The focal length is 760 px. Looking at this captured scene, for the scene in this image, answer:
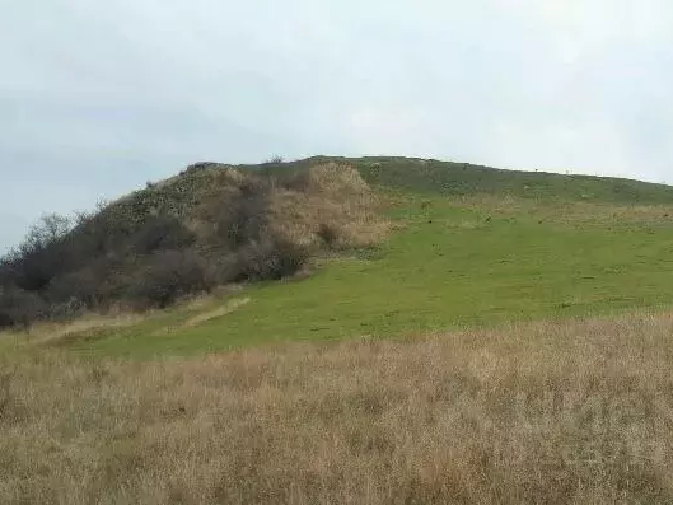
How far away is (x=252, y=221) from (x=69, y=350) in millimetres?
23340

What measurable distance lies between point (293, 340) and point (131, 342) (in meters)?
8.61

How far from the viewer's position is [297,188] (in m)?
59.0

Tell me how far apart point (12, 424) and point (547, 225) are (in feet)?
135

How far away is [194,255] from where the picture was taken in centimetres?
4909

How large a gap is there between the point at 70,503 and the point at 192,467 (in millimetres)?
1409

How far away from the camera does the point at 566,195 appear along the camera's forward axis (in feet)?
202

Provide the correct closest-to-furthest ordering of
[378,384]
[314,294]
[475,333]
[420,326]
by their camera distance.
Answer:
[378,384], [475,333], [420,326], [314,294]

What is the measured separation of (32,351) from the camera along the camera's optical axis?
29345 millimetres

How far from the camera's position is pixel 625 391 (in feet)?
38.8

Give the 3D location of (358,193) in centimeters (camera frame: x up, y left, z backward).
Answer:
(460, -170, -5958)

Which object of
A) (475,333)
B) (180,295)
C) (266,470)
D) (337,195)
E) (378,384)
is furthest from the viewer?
(337,195)

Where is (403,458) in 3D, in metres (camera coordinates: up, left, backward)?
(-2.35, -0.77, -8.63)

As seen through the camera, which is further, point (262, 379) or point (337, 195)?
point (337, 195)

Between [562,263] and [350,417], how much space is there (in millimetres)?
28897

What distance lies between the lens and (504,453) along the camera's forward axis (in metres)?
8.53

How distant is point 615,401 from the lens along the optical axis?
36.3ft

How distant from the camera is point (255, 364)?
17419 millimetres

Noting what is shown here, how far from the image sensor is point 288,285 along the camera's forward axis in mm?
40174

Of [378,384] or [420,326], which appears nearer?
[378,384]

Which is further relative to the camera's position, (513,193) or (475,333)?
(513,193)

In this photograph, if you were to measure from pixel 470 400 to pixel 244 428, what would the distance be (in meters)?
3.54

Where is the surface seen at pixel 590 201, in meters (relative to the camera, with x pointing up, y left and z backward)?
(4.02, -20.09, -59.68)
